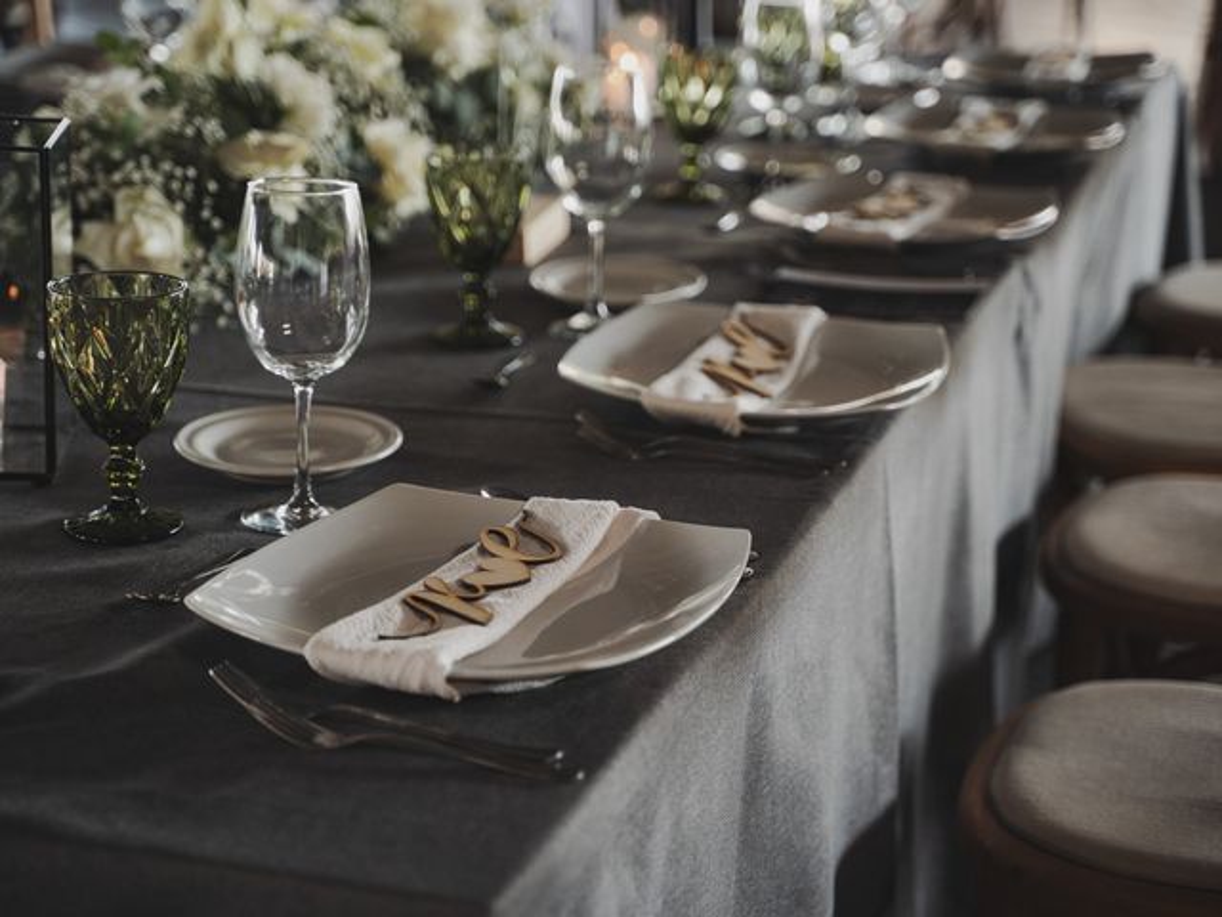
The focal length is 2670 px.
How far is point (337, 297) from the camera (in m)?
1.543
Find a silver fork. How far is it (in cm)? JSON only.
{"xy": [388, 738], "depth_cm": 128.9}
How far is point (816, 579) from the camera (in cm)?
158.6
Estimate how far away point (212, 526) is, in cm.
157.9
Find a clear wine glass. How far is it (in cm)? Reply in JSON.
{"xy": [302, 300], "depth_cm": 153.5}
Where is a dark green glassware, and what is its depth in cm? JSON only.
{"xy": [121, 383], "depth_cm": 151.0}
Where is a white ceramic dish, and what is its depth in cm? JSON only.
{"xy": [430, 533], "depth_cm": 151.4}
